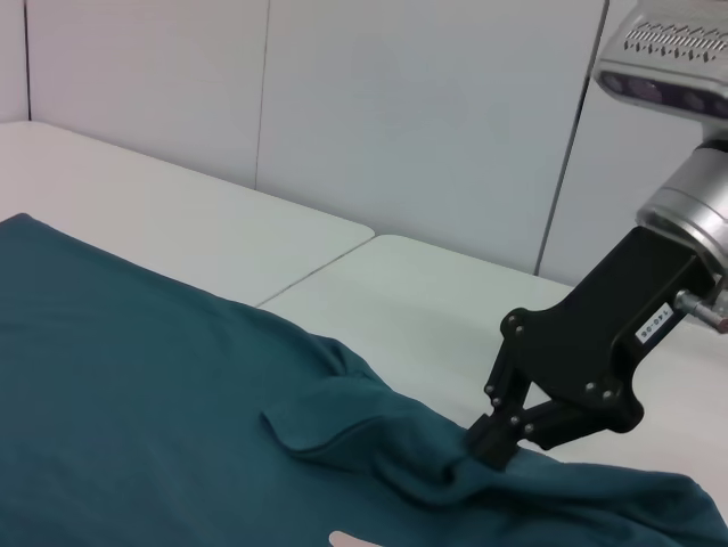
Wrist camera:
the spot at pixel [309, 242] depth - 786 mm
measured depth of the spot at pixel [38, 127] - 1032 mm
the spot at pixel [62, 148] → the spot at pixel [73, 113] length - 100 mm
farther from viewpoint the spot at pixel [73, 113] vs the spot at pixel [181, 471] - the spot at pixel [73, 113]
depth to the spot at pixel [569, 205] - 770 mm
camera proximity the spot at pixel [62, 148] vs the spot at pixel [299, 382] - the spot at pixel [299, 382]
